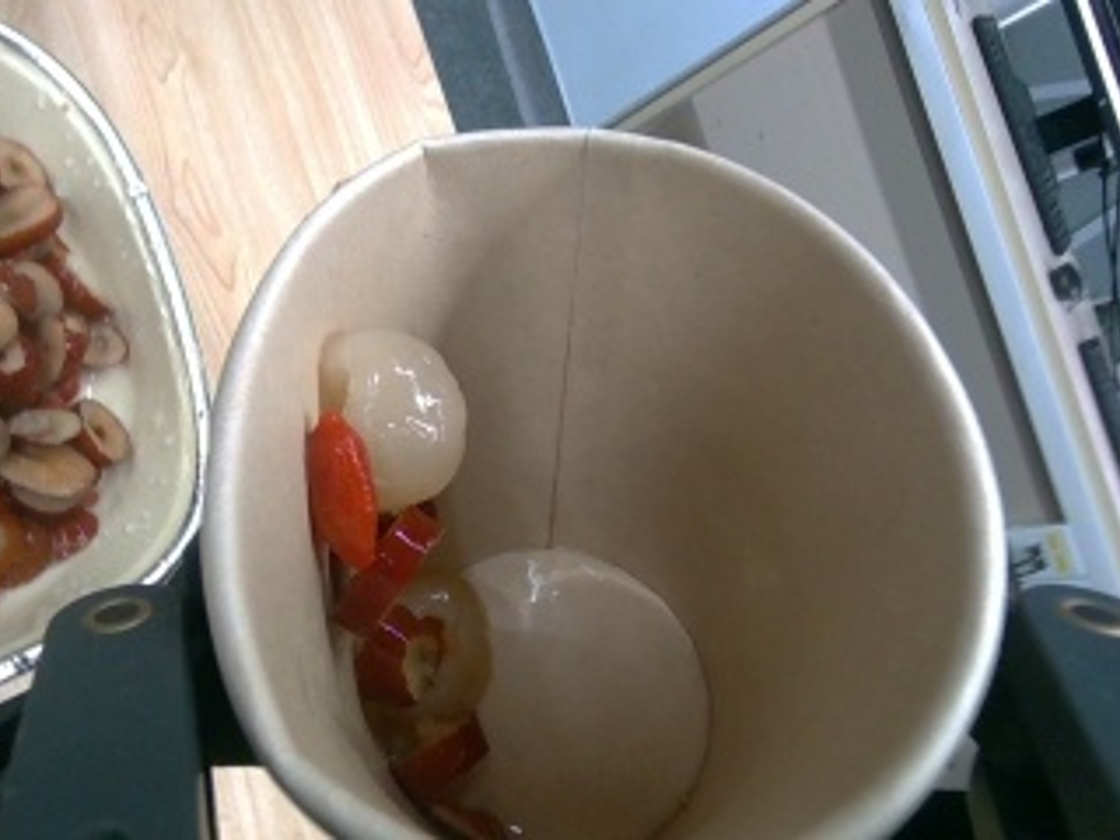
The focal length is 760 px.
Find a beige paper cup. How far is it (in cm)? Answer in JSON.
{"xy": [726, 442], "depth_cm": 12.2}
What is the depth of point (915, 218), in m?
1.22
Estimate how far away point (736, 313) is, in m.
0.11
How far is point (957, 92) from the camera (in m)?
1.14
